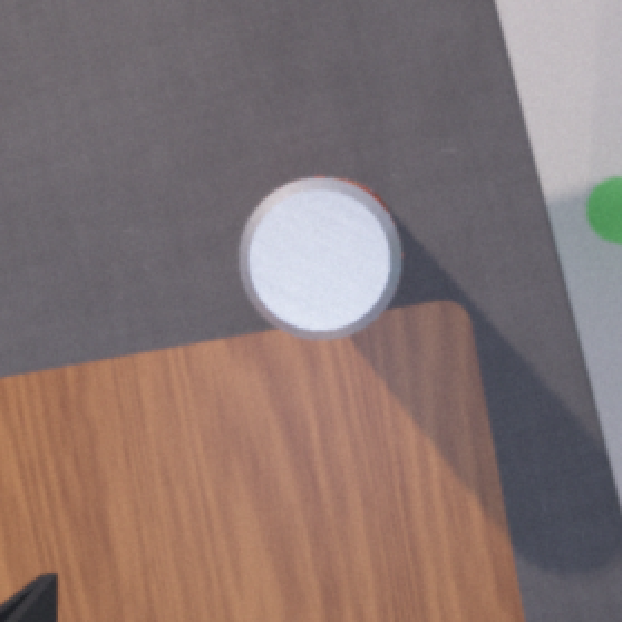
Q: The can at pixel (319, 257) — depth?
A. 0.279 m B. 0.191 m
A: A. 0.279 m
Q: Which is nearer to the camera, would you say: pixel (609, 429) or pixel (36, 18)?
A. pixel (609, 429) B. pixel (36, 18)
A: B. pixel (36, 18)
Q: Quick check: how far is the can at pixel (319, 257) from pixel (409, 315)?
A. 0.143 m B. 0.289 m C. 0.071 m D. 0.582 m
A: A. 0.143 m
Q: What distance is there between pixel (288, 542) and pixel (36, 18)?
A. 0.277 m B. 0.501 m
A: A. 0.277 m
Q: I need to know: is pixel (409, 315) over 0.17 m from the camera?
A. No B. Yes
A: B. Yes
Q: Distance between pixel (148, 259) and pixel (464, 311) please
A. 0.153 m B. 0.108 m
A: A. 0.153 m
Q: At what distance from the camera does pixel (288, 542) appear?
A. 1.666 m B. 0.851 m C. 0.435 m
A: C. 0.435 m
